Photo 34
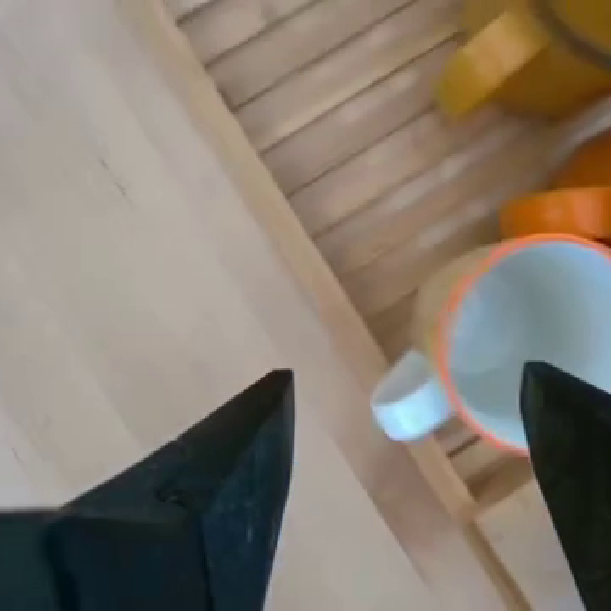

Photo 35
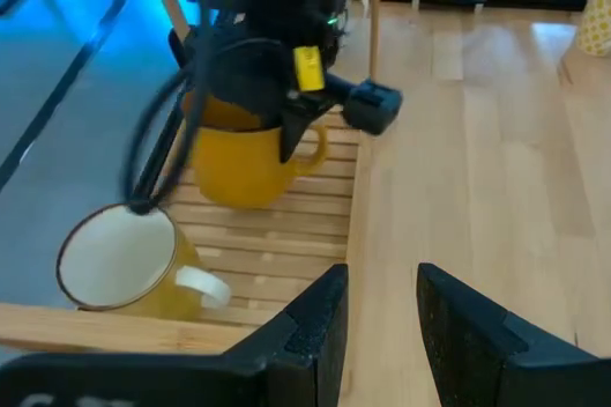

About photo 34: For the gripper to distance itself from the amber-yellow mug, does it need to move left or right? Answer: Left.
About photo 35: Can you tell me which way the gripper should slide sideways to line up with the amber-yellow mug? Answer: Left.
